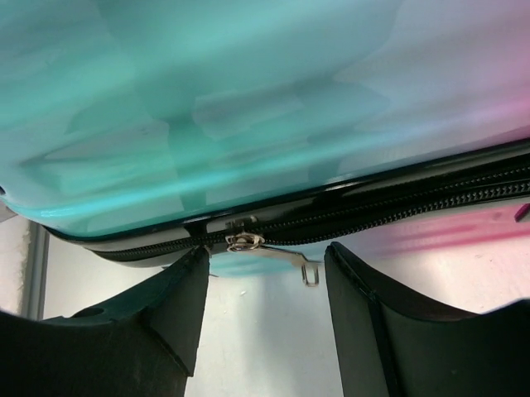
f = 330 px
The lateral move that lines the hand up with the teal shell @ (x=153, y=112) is 2.6 centimetres left.
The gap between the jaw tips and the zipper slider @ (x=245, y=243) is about 2.3 centimetres.
